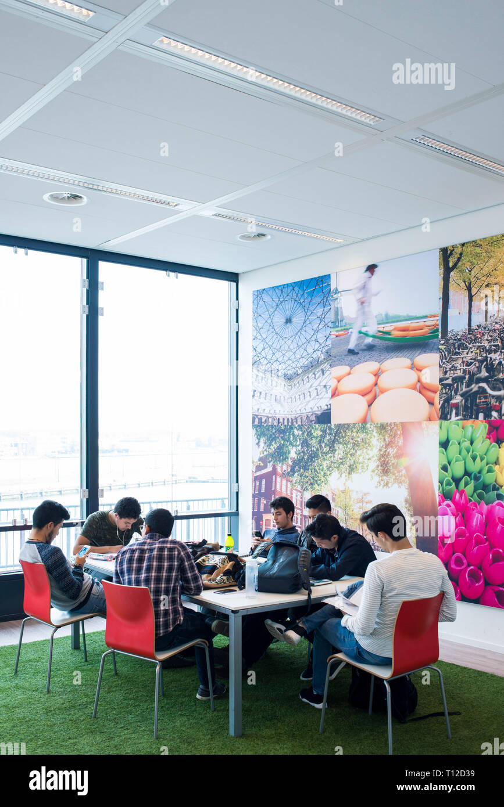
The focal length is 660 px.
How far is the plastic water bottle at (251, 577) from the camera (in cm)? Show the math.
Edge pixels: (250, 557), (250, 597)
Actual span ~ 24.1 cm
Span in the image = 597 - 557 = 40 px
Depth = focal length * actual span / span in the image = 660 * 24.1 / 40 = 397.7 cm
